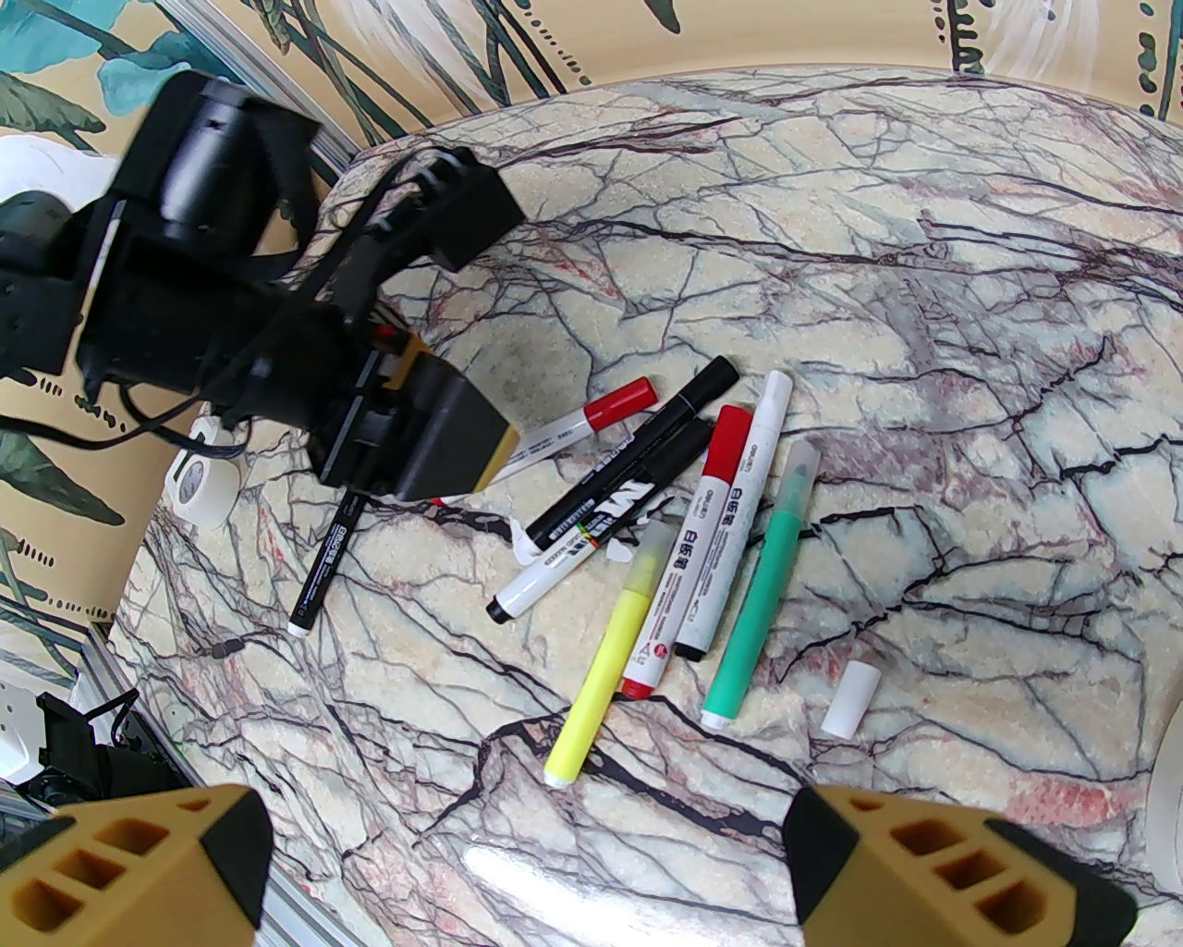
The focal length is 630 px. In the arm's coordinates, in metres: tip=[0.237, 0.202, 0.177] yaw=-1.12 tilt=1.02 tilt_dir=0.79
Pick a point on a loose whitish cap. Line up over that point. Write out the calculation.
Loose whitish cap: at (850, 699)
Spot straight below the gripper: (744, 759)
Offset right in the picture ≈ 0.048 m
Offset up in the picture ≈ 0.018 m
Picture right, in the arm's axes = (cos(yaw), sin(yaw)) = (cos(-1.12), sin(-1.12)) = (0.436, -0.900)
Picture up, in the arm's axes = (-sin(yaw), cos(yaw)) = (0.900, 0.436)
Move = offset right · picture right + offset up · picture up = 0.048 · (0.436, -0.900) + 0.018 · (0.900, 0.436) = (0.037, -0.035) m
Goal = tip + move = (0.237, 0.202) + (0.037, -0.035) = (0.274, 0.167) m
Length of the move = √(0.037² + (-0.035)²) = 0.051 m
Lined up before the move (within 0.02 m)? 0.051 ≥ 0.02, so no
